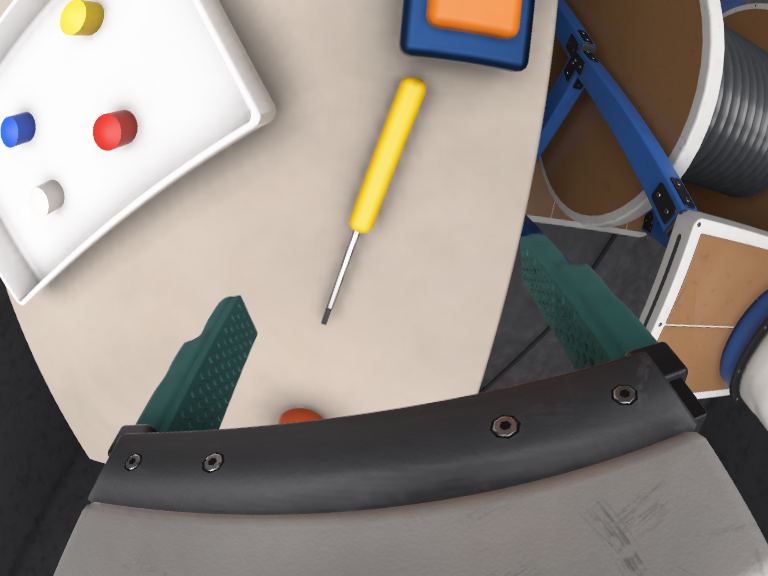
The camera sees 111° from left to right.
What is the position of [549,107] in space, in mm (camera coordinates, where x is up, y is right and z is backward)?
(332, 304, -635)

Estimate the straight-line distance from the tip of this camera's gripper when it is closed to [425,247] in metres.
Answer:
0.195

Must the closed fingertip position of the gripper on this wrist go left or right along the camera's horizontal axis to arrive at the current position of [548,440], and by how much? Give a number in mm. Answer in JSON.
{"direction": "right", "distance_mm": 26}

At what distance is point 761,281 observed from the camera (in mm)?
324

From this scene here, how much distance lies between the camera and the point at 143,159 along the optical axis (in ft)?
0.953

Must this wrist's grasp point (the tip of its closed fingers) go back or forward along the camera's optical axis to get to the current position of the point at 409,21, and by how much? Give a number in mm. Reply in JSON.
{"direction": "forward", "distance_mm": 62}

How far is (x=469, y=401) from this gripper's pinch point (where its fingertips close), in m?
0.093

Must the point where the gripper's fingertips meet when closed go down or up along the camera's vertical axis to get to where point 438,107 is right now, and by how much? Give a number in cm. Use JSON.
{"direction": "up", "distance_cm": 13.9}

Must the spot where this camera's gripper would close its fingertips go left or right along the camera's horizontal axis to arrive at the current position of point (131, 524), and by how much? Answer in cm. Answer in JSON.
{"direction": "left", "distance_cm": 4.2}

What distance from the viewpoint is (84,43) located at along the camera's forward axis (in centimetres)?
23.2

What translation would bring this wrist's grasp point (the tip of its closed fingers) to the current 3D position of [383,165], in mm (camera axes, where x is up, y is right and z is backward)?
(91, 1, -131)

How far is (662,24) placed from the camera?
0.342 m

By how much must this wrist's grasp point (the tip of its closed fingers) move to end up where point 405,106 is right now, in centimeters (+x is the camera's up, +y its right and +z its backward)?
(12.9, 1.7, -11.0)

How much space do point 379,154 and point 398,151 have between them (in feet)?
0.047

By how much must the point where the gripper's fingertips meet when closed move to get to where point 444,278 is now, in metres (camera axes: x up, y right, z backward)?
(0.009, 0.056, -0.203)

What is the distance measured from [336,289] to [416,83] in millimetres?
183

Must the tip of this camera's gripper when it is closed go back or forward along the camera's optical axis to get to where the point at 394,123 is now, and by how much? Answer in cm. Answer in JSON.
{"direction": "forward", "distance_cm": 11.6}

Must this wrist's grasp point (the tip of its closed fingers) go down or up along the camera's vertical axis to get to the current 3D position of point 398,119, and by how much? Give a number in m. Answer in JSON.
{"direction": "up", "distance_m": 0.121}

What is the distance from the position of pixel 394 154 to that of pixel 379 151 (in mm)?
11

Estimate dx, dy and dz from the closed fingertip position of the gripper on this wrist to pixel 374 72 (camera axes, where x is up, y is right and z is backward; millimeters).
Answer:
(162, -6, -116)
